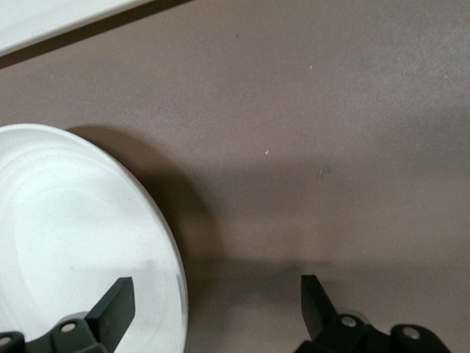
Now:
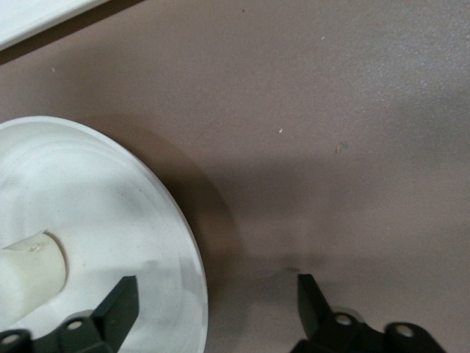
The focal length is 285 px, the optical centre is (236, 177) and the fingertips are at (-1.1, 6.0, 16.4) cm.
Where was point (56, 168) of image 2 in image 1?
[50, 172]
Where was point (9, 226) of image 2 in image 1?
[1, 225]
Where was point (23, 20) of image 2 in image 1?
[26, 29]
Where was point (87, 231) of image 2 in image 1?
[76, 235]
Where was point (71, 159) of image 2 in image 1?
[64, 164]
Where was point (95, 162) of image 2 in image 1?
[87, 168]
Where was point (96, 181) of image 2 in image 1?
[87, 187]
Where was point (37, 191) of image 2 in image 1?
[29, 193]
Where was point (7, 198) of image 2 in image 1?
[1, 199]
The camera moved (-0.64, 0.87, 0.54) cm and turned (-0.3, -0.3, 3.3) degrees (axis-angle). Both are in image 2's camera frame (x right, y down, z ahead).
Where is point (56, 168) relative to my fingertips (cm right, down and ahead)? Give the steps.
In image 1: (50, 172)
Lens distortion: small
Corrected for the turn = (50, 172) rotated by (0.3, 0.3, -3.3) degrees = (52, 181)
Shift in y = 181 - 168 = 13 px
Pixels from centre = 181 - 177 = 4 px
Depth = (focal length * move down - pixels from centre * move ahead) / shift = (285 * 0.87 - 4 * 0.54) / 13 = (247.95 - 2.16) / 13 = 245.79 / 13 = 18.9 cm
Right of the camera ≈ -12.1 cm
Down from the camera ≈ -0.6 cm
Offset = (right, down, depth) - fingertips = (-12.1, -0.6, 18.9) - (-1.1, 6.0, 16.4) = (-11.0, -6.6, 2.5) cm
Between the fingers? no
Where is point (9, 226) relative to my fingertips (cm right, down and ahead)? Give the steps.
In image 1: (1, 225)
Lens distortion: small
Corrected for the turn = (1, 225) rotated by (0.3, 0.3, -3.3) degrees = (7, 237)
Shift in y = 237 - 226 = 11 px
Pixels from centre = 237 - 177 = 60 px
Depth = (focal length * move down - pixels from centre * move ahead) / shift = (285 * 0.87 - 60 * 0.54) / 11 = (247.95 - 32.4) / 11 = 215.55 / 11 = 19.6 cm
Right of the camera ≈ -15.9 cm
Down from the camera ≈ 3.4 cm
Offset = (right, down, depth) - fingertips = (-15.9, 3.4, 19.6) - (-1.1, 6.0, 16.4) = (-14.8, -2.6, 3.2) cm
Between the fingers? no
